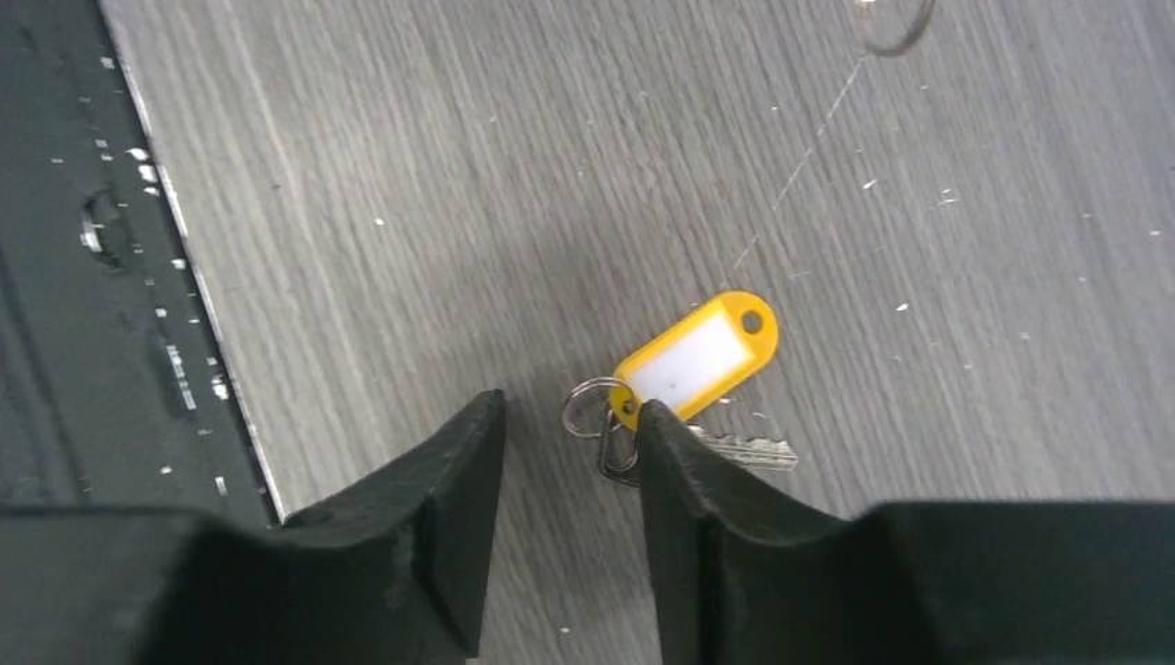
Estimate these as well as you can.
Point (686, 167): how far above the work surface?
0 mm.
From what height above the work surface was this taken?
155 mm.
